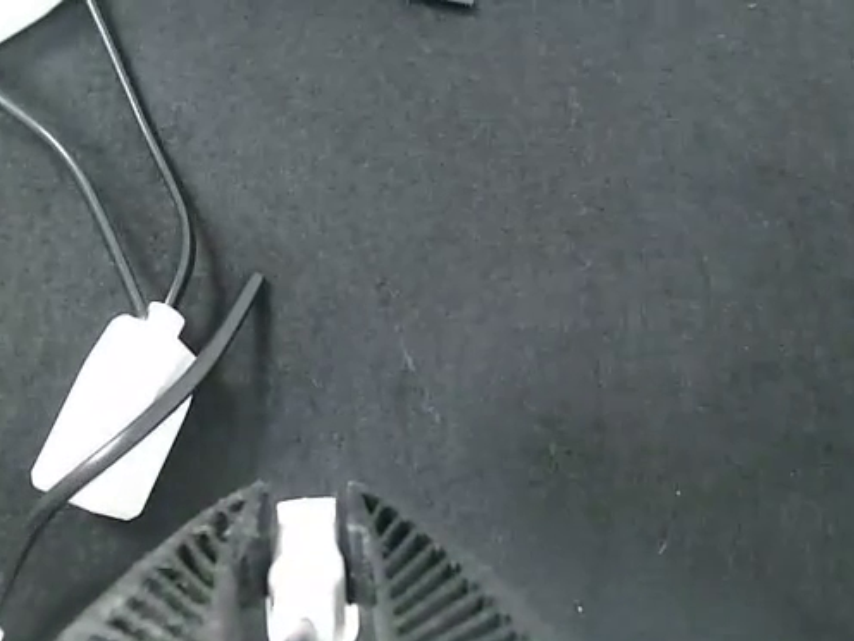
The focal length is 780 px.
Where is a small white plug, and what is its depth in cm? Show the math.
Position in the image: (305, 576)
Opposite edges: (267, 590), (346, 584)
Span in pixels = √((346 − 267)² + (590 − 584)²) = 79 px
Actual span ≈ 1.2 cm
Distance from the camera = focal length × actual span / span in pixels = 780 × 1.2 / 79 = 11.8 cm
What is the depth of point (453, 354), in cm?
22.2
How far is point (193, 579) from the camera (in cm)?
10.4
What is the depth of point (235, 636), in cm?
9.8
